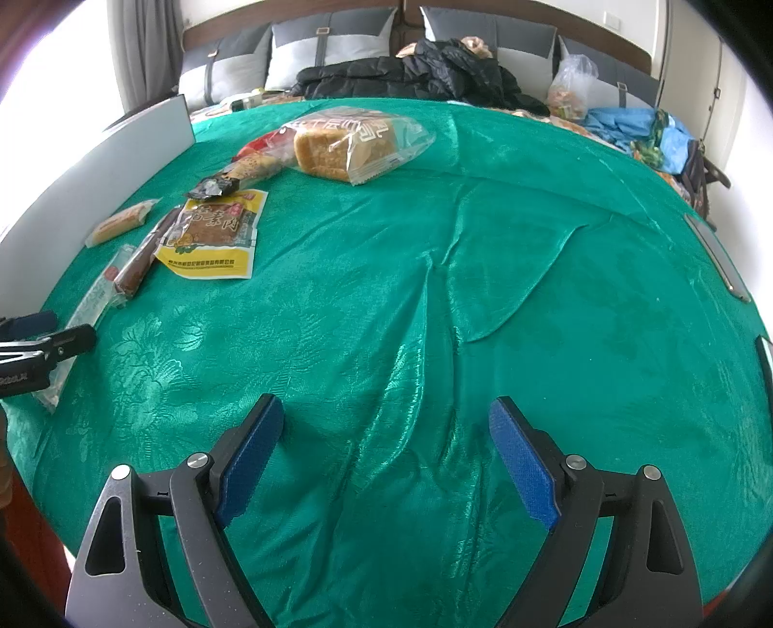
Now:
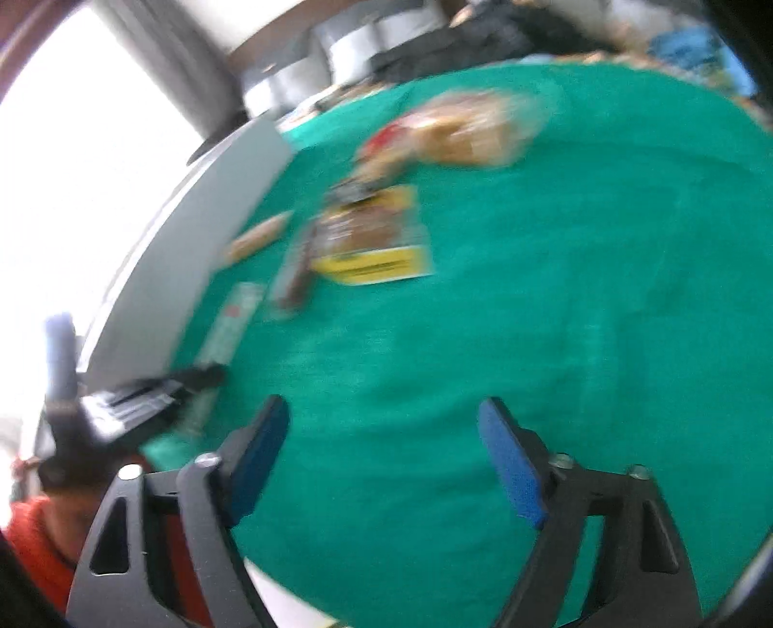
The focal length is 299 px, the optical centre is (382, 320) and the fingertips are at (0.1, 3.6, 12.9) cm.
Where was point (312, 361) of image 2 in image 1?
[131, 350]
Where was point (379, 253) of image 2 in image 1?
[214, 249]
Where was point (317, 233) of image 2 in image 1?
[172, 223]
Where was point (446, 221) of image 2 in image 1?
[294, 229]
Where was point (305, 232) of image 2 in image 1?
[163, 220]
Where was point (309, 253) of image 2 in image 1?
[158, 241]
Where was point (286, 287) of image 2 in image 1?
[123, 273]
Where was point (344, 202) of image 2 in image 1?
[203, 196]
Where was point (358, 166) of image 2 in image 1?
[231, 163]
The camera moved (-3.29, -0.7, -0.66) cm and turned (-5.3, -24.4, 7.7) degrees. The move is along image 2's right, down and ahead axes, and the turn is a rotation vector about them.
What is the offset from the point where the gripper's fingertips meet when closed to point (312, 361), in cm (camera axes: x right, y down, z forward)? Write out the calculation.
In image 1: (131, 350)
Lens distortion: too large to triangulate
Depth by eye ≈ 18.5 cm
Right of the camera ≈ -4.5 cm
Down from the camera ≈ 2.6 cm
Offset = (right, down, depth) − fingertips = (-4.5, 2.6, 18.5) − (0.1, 3.6, 12.9) = (-4.6, -1.0, 5.6) cm
Is that point where the fingertips would close? no
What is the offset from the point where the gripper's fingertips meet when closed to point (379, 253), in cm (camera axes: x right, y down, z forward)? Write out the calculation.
In image 1: (214, 249)
Lens distortion: too large to triangulate
Depth by eye ≈ 19.7 cm
Right of the camera = (x − centre x) × depth / focal length = (379 − 382) × 19.7 / 299 = -0.2 cm
Down from the camera = (y − centre y) × depth / focal length = (253 − 320) × 19.7 / 299 = -4.4 cm
Offset = (right, down, depth) − fingertips = (-0.2, -4.4, 19.7) − (0.1, 3.6, 12.9) = (-0.3, -8.0, 6.8) cm
Is that point where the fingertips would close? no
